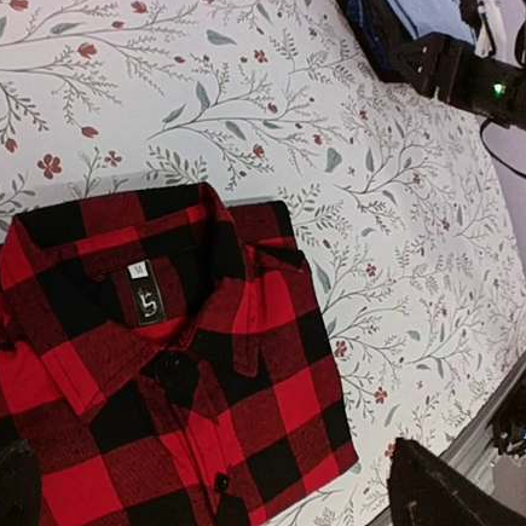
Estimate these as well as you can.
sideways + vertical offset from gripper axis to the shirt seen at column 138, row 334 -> Left by 4.4 cm, down by 5.2 cm.
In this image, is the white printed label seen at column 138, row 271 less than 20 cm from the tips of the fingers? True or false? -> True.
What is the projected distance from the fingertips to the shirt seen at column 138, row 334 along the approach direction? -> Approximately 12.9 cm.
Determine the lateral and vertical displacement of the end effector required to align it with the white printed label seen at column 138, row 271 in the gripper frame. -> Left by 4.5 cm, down by 2.2 cm.
